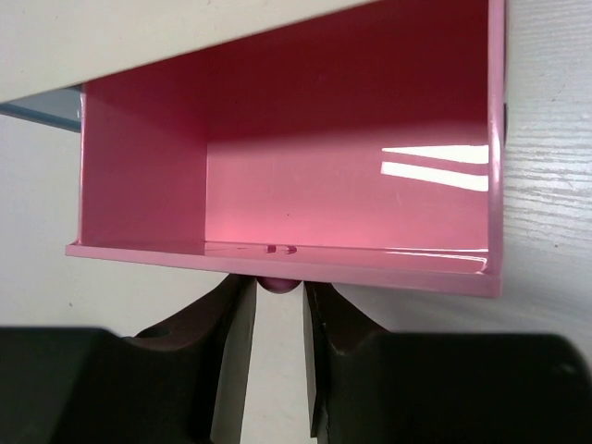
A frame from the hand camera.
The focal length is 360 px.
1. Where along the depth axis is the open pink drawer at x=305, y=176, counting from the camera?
18.2 cm.
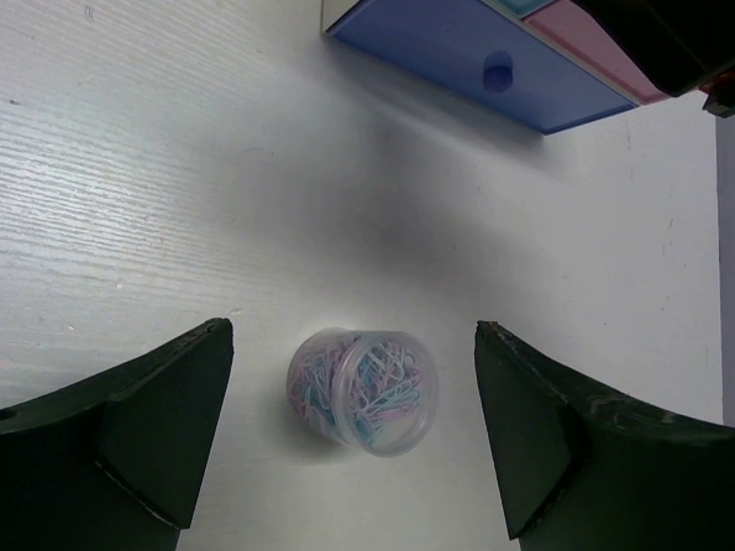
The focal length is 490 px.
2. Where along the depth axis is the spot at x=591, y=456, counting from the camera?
7.0 cm.
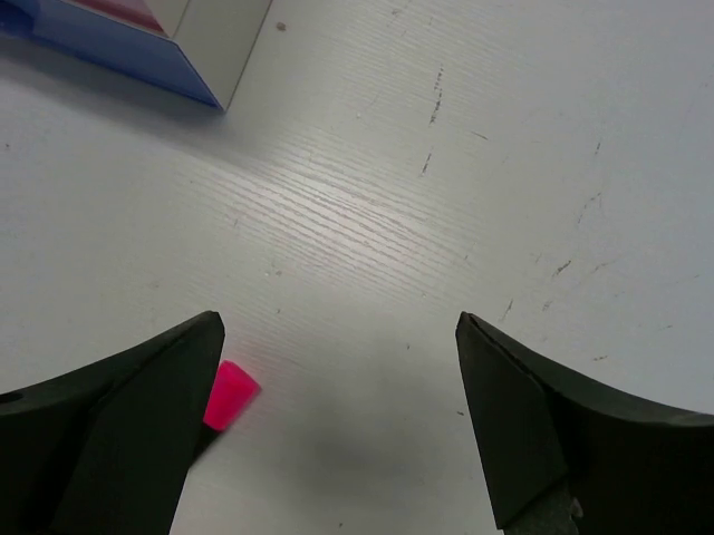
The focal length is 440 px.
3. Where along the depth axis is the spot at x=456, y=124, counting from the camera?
27.2 cm.
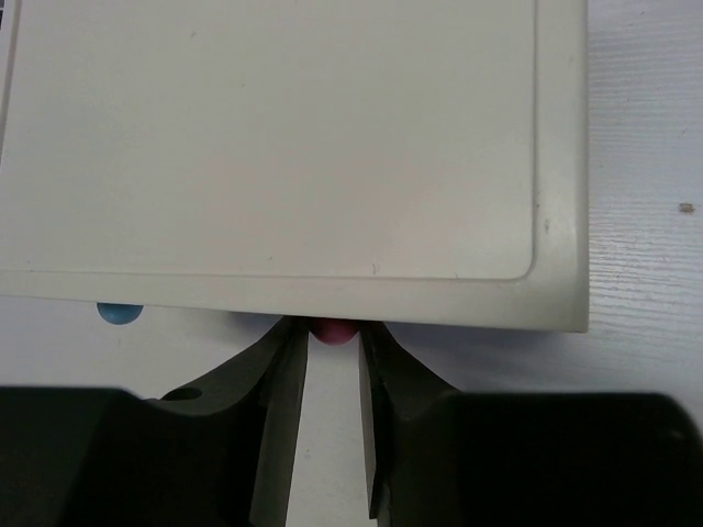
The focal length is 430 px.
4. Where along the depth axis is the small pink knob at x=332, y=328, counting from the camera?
14.3 cm.
